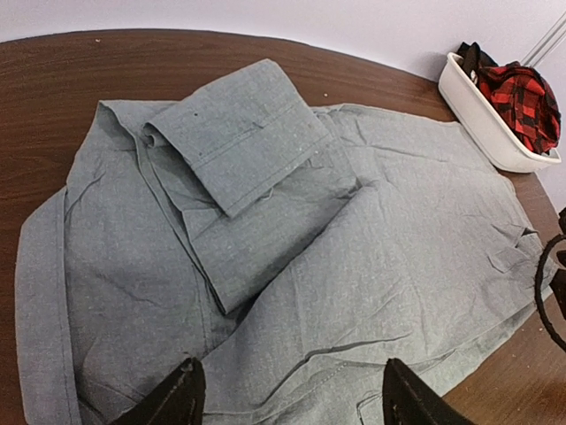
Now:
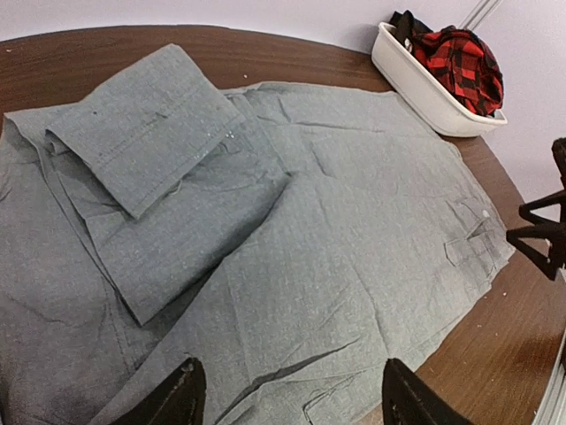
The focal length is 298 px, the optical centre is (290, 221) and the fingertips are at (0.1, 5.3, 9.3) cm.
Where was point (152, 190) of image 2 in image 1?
[247, 194]
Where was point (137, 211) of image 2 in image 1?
[232, 210]
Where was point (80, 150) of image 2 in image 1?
[181, 148]
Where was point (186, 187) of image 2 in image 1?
[276, 194]
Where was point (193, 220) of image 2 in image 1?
[282, 225]
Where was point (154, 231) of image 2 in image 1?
[246, 231]
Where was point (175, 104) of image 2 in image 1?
[271, 117]
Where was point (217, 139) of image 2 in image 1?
[307, 155]
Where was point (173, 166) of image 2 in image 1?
[267, 173]
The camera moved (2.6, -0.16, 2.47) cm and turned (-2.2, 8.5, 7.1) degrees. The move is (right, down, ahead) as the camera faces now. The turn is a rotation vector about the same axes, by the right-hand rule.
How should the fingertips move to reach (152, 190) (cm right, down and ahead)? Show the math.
Match in image 1: (247, 194)
Lens distortion: too large to triangulate
Estimated depth ≈ 18.1 cm
Right of the camera ≈ -9.1 cm
Down from the camera ≈ -2.0 cm
From the fingertips = (right, down, depth) - fingertips = (-9.1, -2.0, 18.1) - (0.1, 5.3, 9.3) = (-9.2, -7.3, 8.8) cm
If I closed now, would that point be between the fingertips? no
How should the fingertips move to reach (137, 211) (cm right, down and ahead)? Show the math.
Match in image 1: (232, 210)
Lens distortion: too large to triangulate
Estimated depth ≈ 17.2 cm
Right of the camera ≈ -9.7 cm
Down from the camera ≈ -0.6 cm
From the fingertips = (right, down, depth) - fingertips = (-9.7, -0.6, 17.2) - (0.1, 5.3, 9.3) = (-9.8, -5.9, 7.9) cm
If I closed now, would that point be between the fingertips? no
